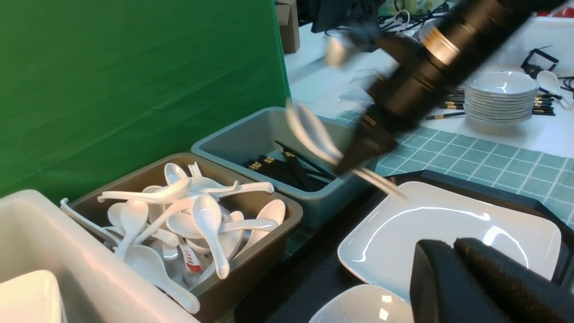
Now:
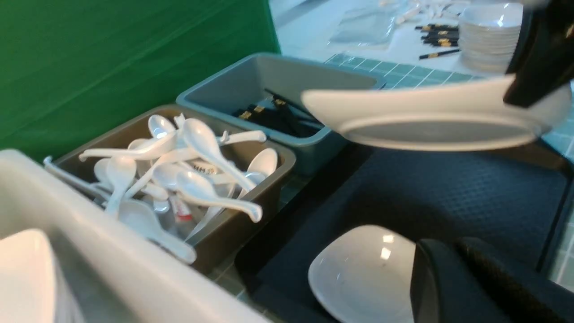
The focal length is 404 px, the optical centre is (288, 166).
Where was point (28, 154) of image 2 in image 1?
[46, 195]
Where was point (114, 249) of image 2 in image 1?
[122, 294]
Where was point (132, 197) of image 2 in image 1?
[143, 242]
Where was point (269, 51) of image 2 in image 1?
[281, 106]
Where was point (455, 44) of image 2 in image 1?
[461, 107]
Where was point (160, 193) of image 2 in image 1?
[170, 239]
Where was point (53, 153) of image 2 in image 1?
[69, 195]
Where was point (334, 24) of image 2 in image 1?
[345, 82]
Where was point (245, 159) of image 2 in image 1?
[253, 209]
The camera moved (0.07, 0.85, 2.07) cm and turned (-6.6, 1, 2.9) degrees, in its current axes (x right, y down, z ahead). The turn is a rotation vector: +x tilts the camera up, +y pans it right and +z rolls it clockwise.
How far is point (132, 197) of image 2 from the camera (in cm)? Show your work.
Match in image 1: (143, 242)
Lens distortion: small
With the camera's turn undone = (143, 242) rotated by (6.6, -1, -2.9) degrees = (140, 202)
Parallax in x = 140 - 132 = 8 px, too small to triangulate
Depth by eye: about 53.4 cm
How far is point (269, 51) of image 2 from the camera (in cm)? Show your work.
Match in image 1: (281, 106)
Lens distortion: small
With the camera's turn undone = (281, 106) rotated by (6.6, -1, -2.9) degrees = (269, 58)
Parallax in y = 58 - 51 = 7 px, too small to triangulate
Depth by eye: about 88.9 cm
